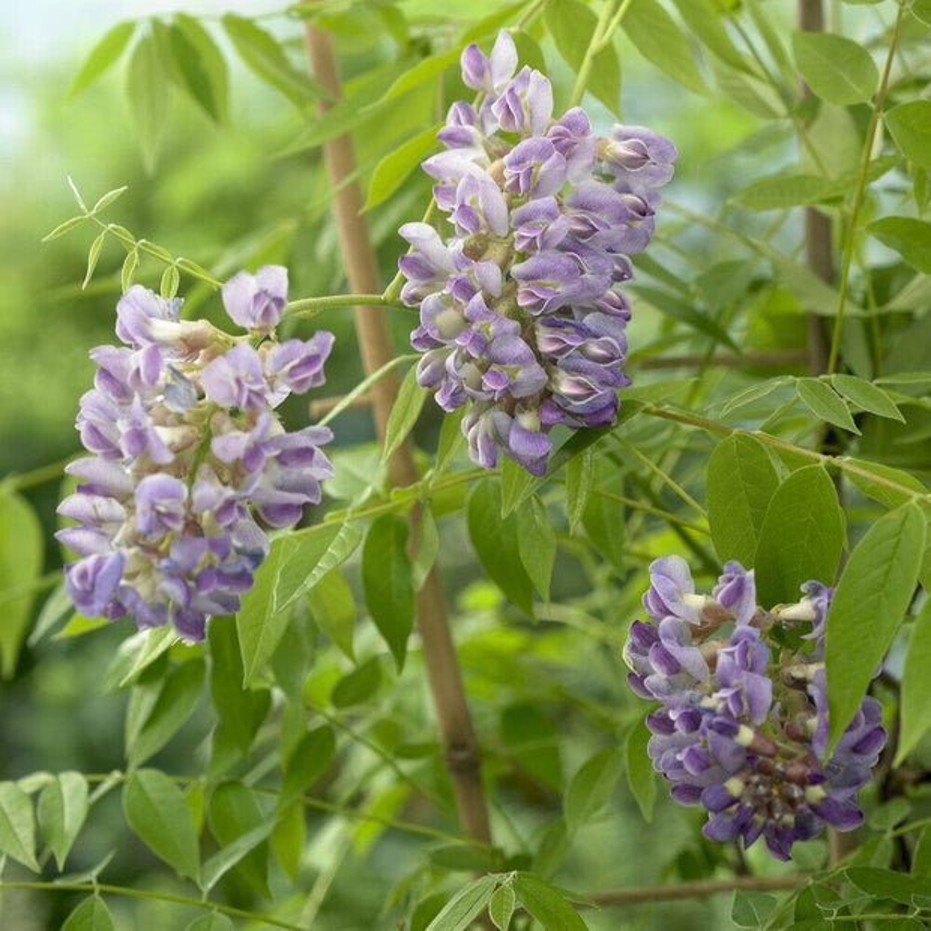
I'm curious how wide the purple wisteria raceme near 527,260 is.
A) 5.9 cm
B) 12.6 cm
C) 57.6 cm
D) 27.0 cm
A)
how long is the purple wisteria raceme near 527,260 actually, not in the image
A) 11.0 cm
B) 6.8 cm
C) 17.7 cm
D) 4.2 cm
A)
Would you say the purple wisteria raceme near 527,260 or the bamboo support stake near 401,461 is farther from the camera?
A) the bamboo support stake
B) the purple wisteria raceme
A)
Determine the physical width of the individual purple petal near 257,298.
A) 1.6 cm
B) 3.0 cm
A)
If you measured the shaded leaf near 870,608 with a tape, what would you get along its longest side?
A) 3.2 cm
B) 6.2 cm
B)
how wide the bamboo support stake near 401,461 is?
0.9 cm.
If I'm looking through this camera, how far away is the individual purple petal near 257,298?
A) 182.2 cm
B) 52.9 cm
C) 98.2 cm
B)
